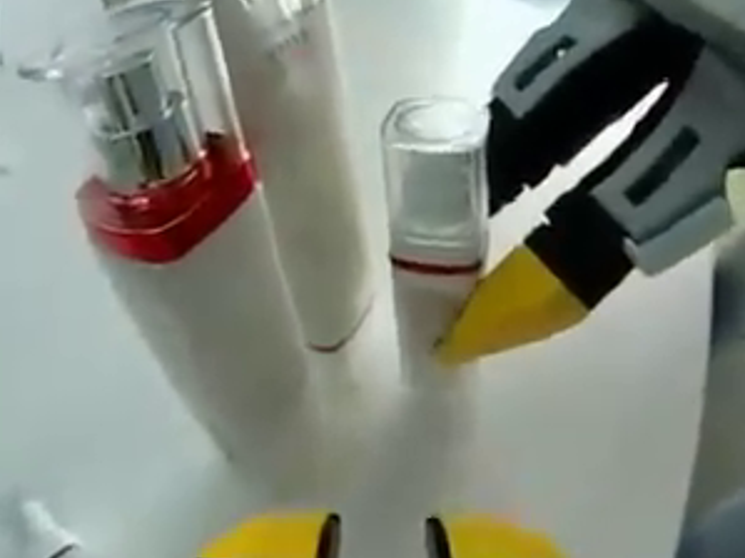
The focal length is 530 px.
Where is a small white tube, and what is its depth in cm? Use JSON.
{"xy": [432, 135], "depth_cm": 13.3}
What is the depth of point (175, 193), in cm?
10.8
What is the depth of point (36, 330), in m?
0.265
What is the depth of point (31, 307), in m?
0.280
